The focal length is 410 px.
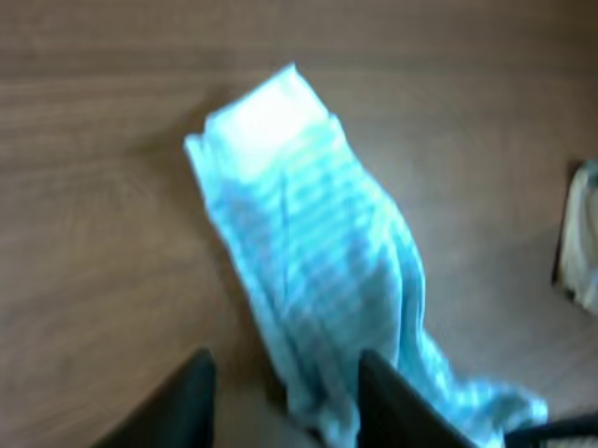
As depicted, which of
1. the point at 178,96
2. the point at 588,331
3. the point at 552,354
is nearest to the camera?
the point at 178,96

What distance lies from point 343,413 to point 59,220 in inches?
6.87

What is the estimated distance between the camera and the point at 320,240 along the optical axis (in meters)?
0.228

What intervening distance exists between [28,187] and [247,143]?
0.330ft

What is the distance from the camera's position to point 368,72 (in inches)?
10.96

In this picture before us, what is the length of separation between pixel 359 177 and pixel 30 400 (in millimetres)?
189

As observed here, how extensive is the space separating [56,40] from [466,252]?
29.0 centimetres

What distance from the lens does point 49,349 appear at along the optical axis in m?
0.167

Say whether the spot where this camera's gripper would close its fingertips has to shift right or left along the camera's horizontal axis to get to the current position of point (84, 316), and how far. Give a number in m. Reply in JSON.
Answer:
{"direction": "left", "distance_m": 0.092}

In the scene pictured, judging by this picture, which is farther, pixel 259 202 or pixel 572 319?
pixel 572 319

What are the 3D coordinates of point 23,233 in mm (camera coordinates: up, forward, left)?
(-4, 167, 117)

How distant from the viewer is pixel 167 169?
0.662 ft

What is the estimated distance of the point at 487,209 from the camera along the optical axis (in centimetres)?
32.7

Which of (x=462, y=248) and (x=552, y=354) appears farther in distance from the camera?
(x=552, y=354)

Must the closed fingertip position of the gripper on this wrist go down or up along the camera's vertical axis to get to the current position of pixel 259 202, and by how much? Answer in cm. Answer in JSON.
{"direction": "up", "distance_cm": 4.5}

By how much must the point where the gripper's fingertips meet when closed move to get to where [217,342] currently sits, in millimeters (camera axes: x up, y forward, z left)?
(-26, 109, 38)

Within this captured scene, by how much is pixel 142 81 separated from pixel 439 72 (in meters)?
0.225

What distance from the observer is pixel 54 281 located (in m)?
0.171

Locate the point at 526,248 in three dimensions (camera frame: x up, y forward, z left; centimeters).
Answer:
(-2.1, 34.8, -19.4)

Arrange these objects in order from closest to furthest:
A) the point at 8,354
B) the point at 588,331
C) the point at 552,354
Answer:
1. the point at 8,354
2. the point at 552,354
3. the point at 588,331

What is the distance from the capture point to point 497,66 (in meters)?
0.359

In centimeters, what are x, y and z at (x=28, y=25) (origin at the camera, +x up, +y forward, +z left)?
(8.9, 17.7, 12.2)

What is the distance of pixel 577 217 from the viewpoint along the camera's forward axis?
1.281 feet

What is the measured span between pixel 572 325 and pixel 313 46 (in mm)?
337

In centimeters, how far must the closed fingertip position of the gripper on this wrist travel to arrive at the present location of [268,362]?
12.9

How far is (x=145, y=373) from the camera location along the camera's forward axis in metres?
0.185

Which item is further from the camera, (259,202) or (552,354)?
(552,354)
